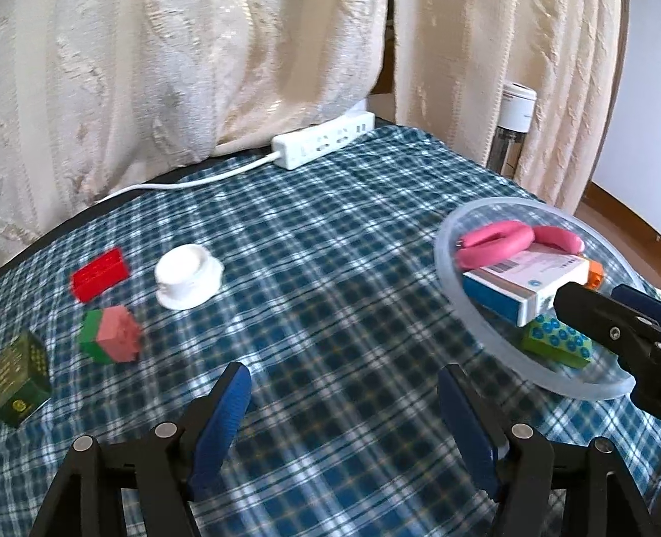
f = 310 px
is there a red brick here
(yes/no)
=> yes
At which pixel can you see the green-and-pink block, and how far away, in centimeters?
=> 111,336, 18 cm
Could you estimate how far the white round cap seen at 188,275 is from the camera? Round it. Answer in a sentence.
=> The image puts the white round cap seen at 188,275 at a depth of 24 cm.
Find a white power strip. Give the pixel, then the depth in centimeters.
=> 324,138, 42 cm
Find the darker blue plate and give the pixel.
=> This photo doesn't show any darker blue plate.
